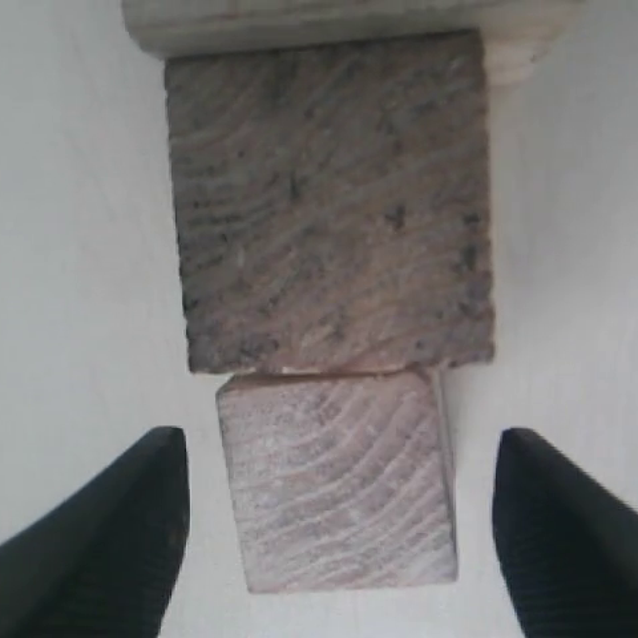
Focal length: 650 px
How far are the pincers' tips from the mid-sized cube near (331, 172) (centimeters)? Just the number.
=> 5.5
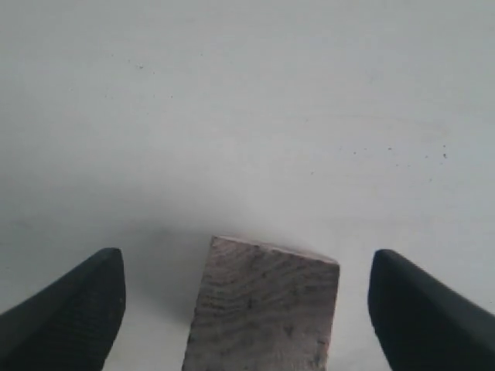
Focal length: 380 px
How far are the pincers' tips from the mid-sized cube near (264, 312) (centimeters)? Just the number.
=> 2.2
